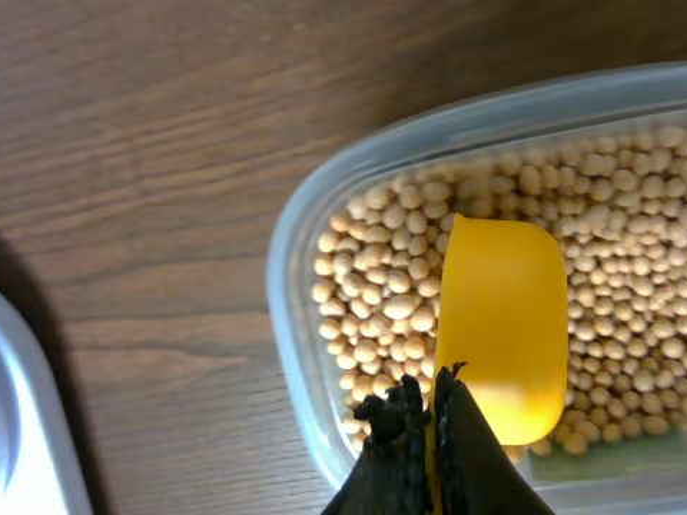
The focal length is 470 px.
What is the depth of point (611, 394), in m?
0.15
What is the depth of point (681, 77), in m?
0.11
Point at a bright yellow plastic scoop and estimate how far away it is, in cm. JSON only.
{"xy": [503, 276], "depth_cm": 12.0}
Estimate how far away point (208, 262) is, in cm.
20.8
